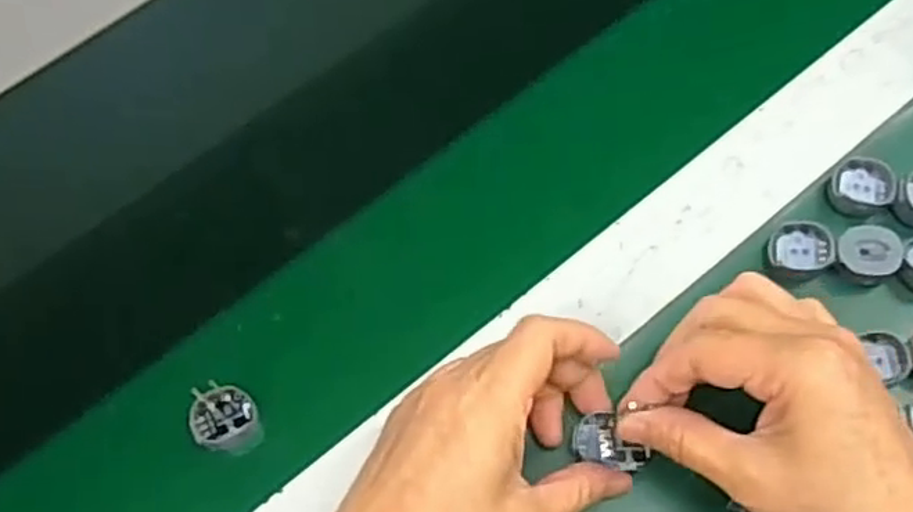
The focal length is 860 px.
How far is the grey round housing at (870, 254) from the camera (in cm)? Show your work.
Edges: (836, 254), (904, 254)
Real size ≈ 3.2 cm
Size in pixels = 904 − 836 = 68 px
Distance from the camera = focal length × real size / size in pixels = 860 × 3.2 / 68 = 40.5 cm
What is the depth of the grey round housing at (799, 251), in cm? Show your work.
Edges: (764, 251), (835, 251)
Real size ≈ 3.4 cm
Size in pixels = 835 − 764 = 71 px
Distance from the camera = focal length × real size / size in pixels = 860 × 3.4 / 71 = 41.2 cm
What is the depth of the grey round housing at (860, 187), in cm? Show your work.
Edges: (825, 188), (896, 188)
Real size ≈ 3.5 cm
Size in pixels = 896 − 825 = 71 px
Distance from the camera = focal length × real size / size in pixels = 860 × 3.5 / 71 = 42.4 cm
